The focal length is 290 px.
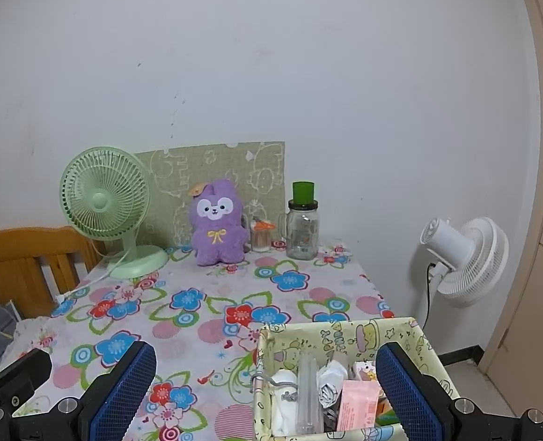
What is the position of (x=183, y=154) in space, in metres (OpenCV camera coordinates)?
(-0.240, -0.188, 0.760)

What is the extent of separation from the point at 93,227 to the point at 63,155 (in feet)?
1.17

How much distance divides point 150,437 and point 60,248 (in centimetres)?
75.2

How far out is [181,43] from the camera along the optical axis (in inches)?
26.01

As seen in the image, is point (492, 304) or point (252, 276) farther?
point (492, 304)

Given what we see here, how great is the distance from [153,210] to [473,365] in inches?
65.44

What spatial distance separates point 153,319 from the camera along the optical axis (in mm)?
486

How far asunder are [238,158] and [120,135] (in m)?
0.35

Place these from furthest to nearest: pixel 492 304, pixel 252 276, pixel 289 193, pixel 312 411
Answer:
1. pixel 492 304
2. pixel 289 193
3. pixel 252 276
4. pixel 312 411

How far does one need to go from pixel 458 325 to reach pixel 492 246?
635 millimetres

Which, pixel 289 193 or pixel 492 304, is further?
pixel 492 304

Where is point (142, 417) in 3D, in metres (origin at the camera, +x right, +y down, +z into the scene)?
(-0.168, 0.246, 0.279)

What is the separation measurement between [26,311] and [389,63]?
5.054ft

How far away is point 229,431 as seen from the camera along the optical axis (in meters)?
0.27

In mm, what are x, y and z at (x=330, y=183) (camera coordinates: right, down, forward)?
(168, -108, 817)

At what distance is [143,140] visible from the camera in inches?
28.83

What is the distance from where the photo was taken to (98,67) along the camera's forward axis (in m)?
0.64

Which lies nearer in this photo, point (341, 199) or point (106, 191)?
point (106, 191)

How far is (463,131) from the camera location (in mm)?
788

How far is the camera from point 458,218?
0.88 m

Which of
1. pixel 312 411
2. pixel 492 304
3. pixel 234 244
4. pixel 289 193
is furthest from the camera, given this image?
pixel 492 304

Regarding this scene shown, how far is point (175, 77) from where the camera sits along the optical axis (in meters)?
0.69

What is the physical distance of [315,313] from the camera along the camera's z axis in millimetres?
500
